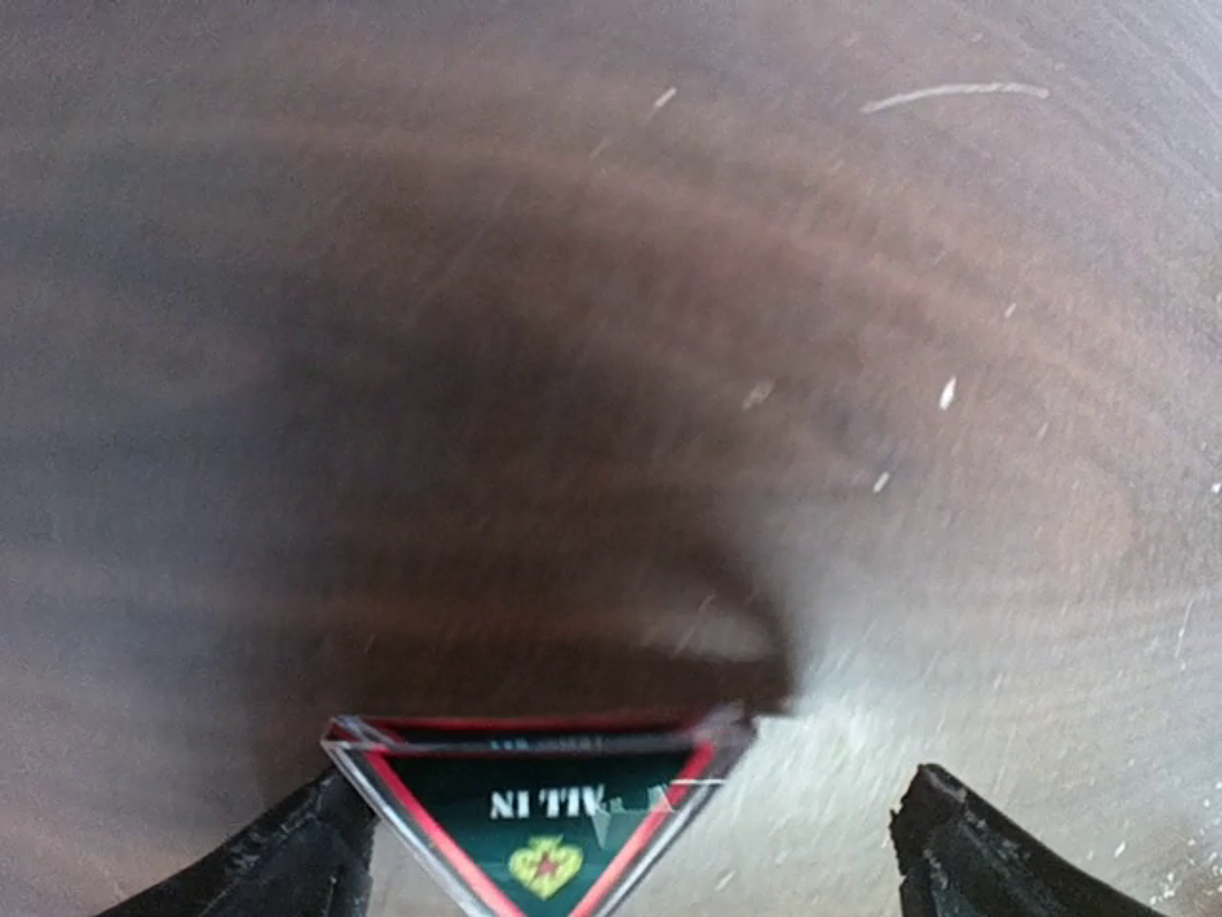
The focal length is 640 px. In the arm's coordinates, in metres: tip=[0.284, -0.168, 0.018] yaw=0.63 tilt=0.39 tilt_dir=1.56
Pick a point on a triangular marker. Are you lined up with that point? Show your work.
Triangular marker: at (531, 816)
Spot straight below the gripper: (634, 810)
Gap right in the image ≈ -0.017 m
Gap up in the image ≈ 0.002 m
Image right, in the arm's axes = (cos(yaw), sin(yaw)) = (cos(0.63), sin(0.63)) = (0.808, 0.589)
Image up, in the arm's axes = (-sin(yaw), cos(yaw)) = (-0.589, 0.808)
Move = gap right * image right + gap up * image up = -0.017 * (0.808, 0.589) + 0.002 * (-0.589, 0.808) = (-0.015, -0.008) m
New position = tip + move = (0.284, -0.168) + (-0.015, -0.008) = (0.269, -0.176) m
Length of the move = sqrt((-0.015)^2 + (-0.008)^2) = 0.017 m
Lined up (within 0.02 m)? 0.017 < 0.02, so yes
